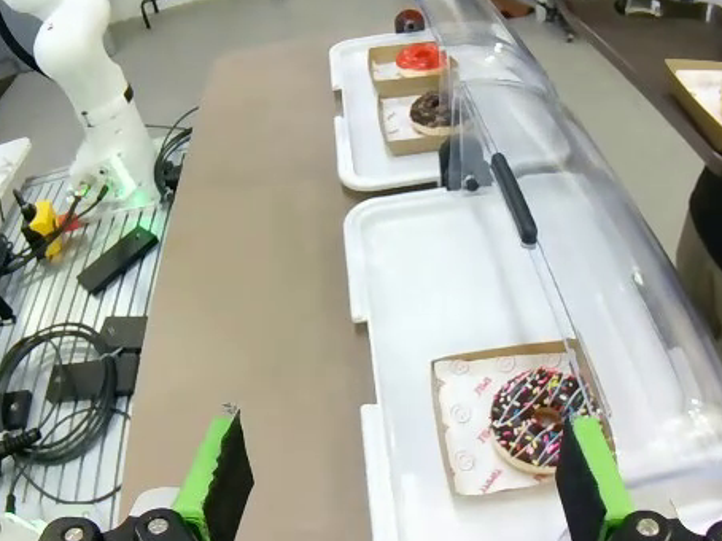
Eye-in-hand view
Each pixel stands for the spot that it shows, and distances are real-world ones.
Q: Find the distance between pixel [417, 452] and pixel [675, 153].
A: 85.2 inches.
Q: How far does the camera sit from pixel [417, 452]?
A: 18.7 inches.
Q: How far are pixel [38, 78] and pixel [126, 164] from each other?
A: 141.3 inches.
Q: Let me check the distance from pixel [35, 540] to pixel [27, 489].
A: 5.5 inches.
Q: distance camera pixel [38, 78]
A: 146.4 inches.
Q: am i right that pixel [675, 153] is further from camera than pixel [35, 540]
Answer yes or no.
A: Yes.
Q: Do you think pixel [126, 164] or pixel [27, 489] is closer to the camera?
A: Pixel [27, 489].
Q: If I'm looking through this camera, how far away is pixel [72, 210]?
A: 38.7 inches.
